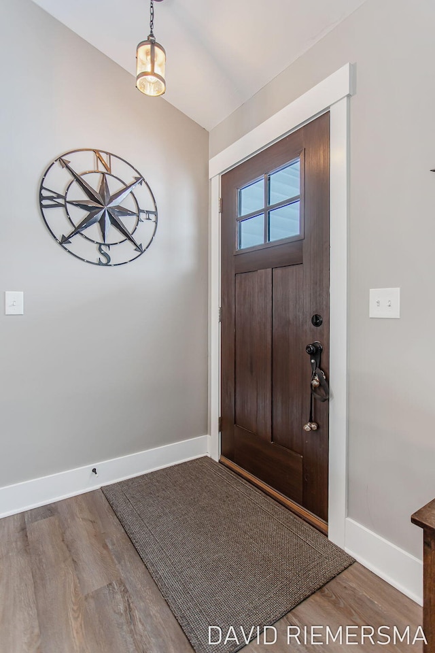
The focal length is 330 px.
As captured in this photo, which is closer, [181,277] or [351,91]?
[351,91]

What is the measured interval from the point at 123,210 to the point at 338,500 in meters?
2.02

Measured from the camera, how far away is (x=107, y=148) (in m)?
2.07

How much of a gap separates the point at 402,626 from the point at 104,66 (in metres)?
3.08

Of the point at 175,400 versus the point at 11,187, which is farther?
the point at 175,400

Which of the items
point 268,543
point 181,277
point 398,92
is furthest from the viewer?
point 181,277

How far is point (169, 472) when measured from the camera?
7.44ft

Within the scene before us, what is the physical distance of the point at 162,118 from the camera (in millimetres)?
2273

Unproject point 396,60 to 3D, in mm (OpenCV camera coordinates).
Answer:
(707, -1051, 1319)

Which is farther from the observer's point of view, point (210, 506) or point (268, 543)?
point (210, 506)

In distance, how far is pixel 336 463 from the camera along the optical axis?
5.15 ft

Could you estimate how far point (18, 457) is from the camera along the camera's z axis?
6.10 ft

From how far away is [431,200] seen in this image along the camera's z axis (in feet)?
4.02

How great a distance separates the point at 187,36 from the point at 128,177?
0.81m

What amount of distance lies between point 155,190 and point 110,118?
1.58 ft

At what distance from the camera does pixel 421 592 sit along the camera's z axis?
1254 mm

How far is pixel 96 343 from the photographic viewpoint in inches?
82.2

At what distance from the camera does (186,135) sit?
2389mm

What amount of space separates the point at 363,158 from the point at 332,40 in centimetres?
63

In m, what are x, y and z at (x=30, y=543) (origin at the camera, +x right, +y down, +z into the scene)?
(-0.89, 1.03, 1.59)

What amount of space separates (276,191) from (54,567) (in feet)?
7.03

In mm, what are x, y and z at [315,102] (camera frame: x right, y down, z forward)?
(477, -1087, 1622)

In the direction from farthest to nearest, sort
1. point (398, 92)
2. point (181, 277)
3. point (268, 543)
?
point (181, 277) > point (268, 543) > point (398, 92)
